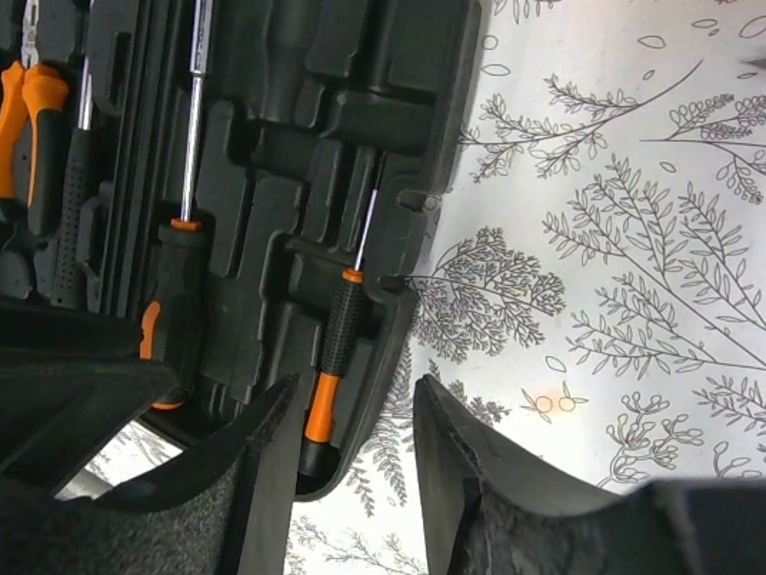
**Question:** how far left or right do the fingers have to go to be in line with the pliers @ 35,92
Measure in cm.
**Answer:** I'd say 17.6 centimeters left.

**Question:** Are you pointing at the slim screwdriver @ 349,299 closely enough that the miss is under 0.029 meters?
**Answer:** No.

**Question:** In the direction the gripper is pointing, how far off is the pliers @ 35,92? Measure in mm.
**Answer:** 204 millimeters.

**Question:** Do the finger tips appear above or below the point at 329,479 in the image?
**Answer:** The finger tips appear above the point at 329,479 in the image.

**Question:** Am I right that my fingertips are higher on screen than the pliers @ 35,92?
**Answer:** No.

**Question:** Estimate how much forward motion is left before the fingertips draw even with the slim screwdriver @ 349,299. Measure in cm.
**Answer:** That'd be 7.4 centimeters.

